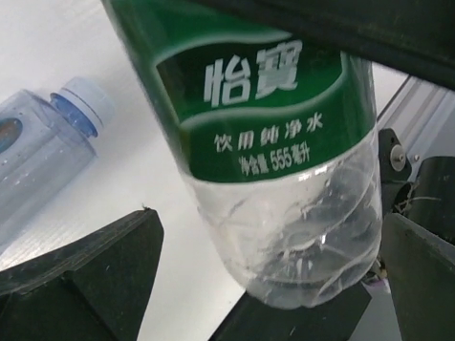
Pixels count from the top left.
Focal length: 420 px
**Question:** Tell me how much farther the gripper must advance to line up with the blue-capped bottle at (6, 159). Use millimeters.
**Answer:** About 75 mm, forward only.

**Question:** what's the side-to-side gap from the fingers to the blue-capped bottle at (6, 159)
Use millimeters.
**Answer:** Best guess: 158 mm to the left.

